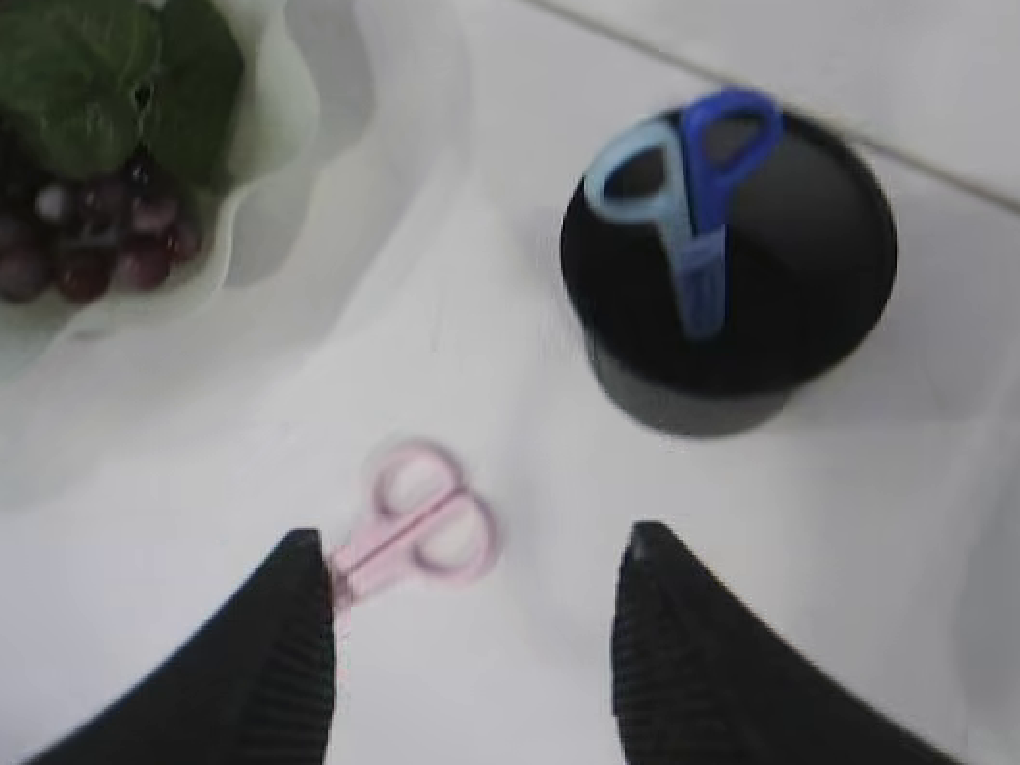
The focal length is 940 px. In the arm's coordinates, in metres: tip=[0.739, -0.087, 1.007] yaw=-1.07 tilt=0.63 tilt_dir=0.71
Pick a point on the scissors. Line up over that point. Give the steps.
Scissors: at (687, 209)
Spot straight below the gripper: (551, 540)
Gap right in the image ≈ 0.043 m
Gap up in the image ≈ 0.089 m
Image right, in the arm's axes = (cos(yaw), sin(yaw)) = (cos(-1.07), sin(-1.07)) = (0.480, -0.877)
Image up, in the arm's axes = (-sin(yaw), cos(yaw)) = (0.877, 0.480)
Move = gap right × image right + gap up × image up = 0.043 × (0.480, -0.877) + 0.089 × (0.877, 0.480) = (0.099, 0.005) m
Goal = tip + move = (0.739, -0.087) + (0.099, 0.005) = (0.838, -0.082) m
Distance to move = √(0.099² + 0.005²) = 0.099 m
Lined up already (within 0.02 m)? 0.099 ≥ 0.02, so no
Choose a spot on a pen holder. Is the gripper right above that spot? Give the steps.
Pen holder: at (810, 222)
Spot straight below the gripper: (551, 540)
Gap right in the image ≈ 0.079 m
Gap up in the image ≈ 0.090 m
Image right, in the arm's axes = (cos(yaw), sin(yaw)) = (cos(-1.07), sin(-1.07)) = (0.480, -0.877)
Image up, in the arm's axes = (-sin(yaw), cos(yaw)) = (0.877, 0.480)
Move = gap right × image right + gap up × image up = 0.079 × (0.480, -0.877) + 0.090 × (0.877, 0.480) = (0.117, -0.026) m
Goal = tip + move = (0.739, -0.087) + (0.117, -0.026) = (0.856, -0.113) m
Distance to move = √(0.117² + (-0.026)²) = 0.120 m
Lined up (within 0.02 m)? 0.120 ≥ 0.02, so no
